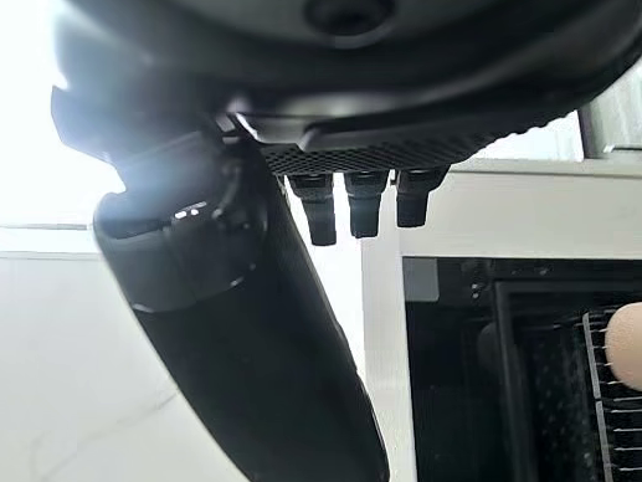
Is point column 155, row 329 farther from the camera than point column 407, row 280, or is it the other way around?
point column 407, row 280
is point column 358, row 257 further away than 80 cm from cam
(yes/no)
no
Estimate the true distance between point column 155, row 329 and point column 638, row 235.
51.2 cm
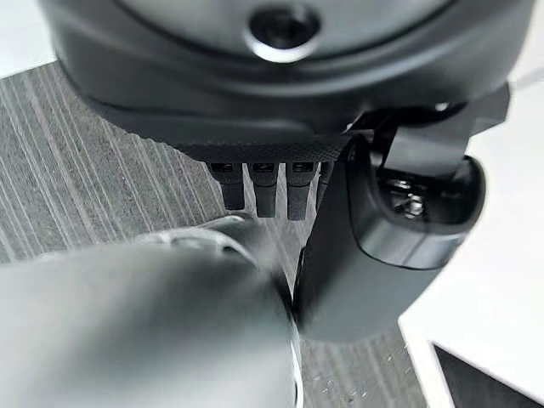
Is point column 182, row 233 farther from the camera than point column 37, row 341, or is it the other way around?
point column 182, row 233
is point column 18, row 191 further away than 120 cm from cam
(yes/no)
no
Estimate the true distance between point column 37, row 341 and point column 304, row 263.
7.9 cm
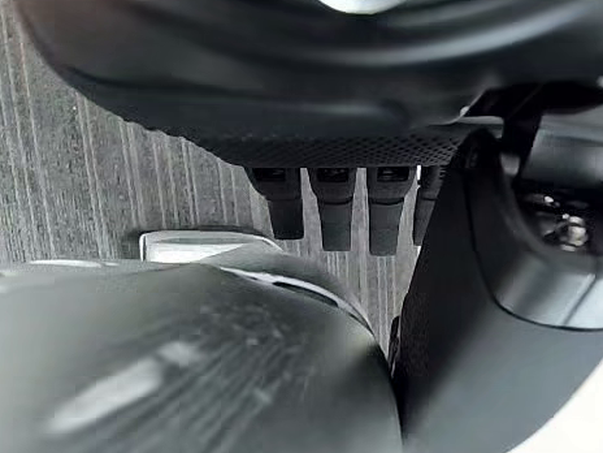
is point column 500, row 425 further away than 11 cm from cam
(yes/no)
no
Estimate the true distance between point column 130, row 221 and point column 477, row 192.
54.2 cm
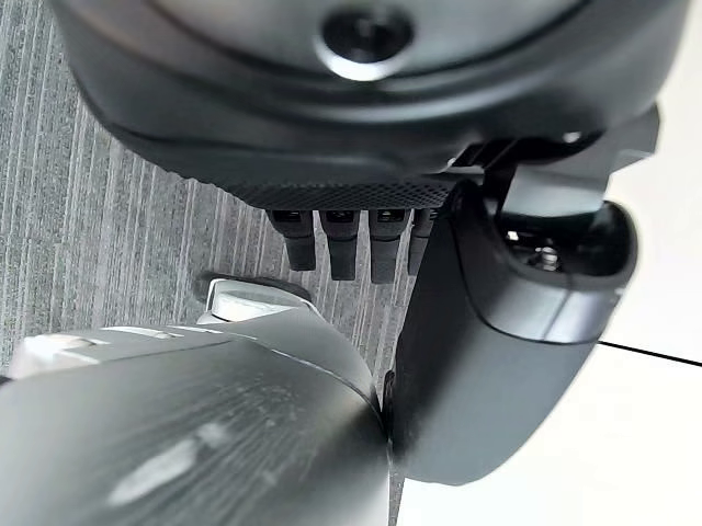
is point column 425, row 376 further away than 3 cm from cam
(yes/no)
yes
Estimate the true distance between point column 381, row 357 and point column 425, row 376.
56.7 cm
